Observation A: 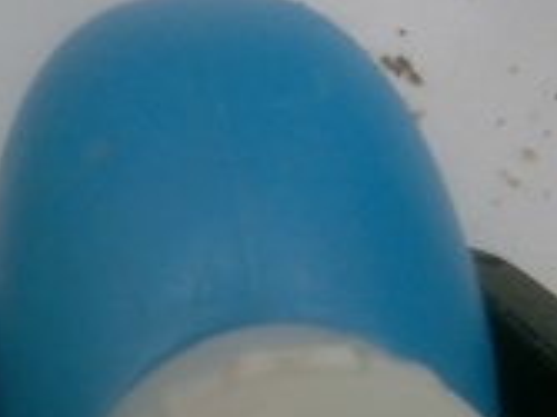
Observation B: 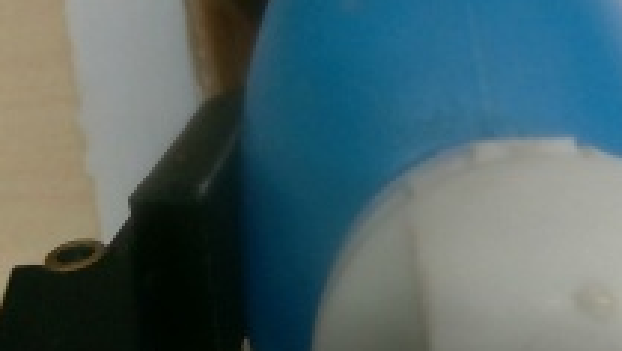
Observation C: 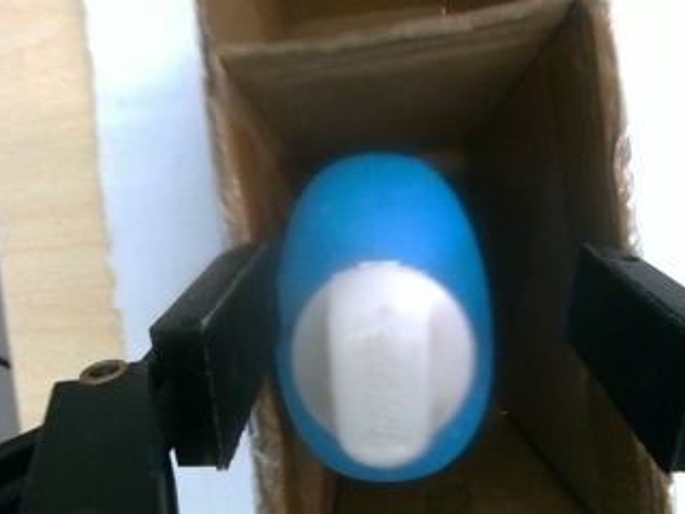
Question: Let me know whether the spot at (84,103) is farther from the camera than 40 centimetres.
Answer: No

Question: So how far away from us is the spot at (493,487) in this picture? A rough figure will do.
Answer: Approx. 18 centimetres

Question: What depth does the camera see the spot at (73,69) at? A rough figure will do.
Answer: Approx. 32 centimetres

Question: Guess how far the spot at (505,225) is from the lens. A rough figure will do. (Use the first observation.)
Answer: Approx. 27 centimetres

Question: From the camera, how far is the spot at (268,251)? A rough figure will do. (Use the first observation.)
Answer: Approx. 7 centimetres

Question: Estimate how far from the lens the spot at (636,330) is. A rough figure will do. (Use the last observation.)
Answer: Approx. 8 centimetres

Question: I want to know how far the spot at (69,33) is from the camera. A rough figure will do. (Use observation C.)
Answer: Approx. 32 centimetres

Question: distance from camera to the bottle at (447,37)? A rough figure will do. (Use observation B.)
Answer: Approx. 7 centimetres

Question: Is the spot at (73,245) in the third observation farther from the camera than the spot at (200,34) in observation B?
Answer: Yes

